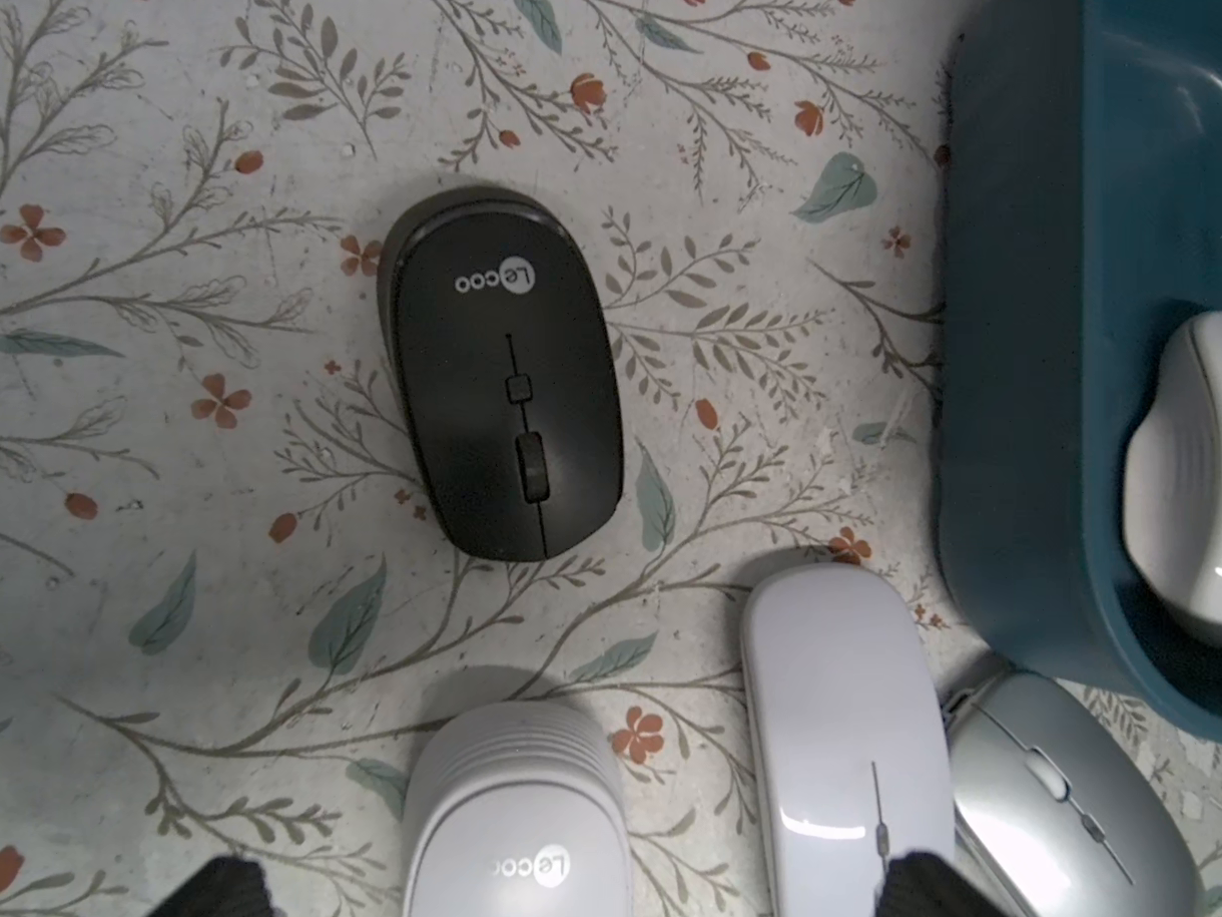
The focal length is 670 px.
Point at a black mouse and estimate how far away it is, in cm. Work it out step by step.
Position in the image: (488, 296)
Endpoints: (401, 398), (608, 348)
Span in the image = √((608 - 401)² + (398 - 348)²) = 213 px
True span ≈ 5.5 cm
Depth = focal length × true span / span in the image = 670 × 5.5 / 213 = 17.3 cm
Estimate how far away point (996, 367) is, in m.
0.19
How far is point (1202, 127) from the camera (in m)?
0.26
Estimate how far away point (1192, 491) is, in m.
0.22
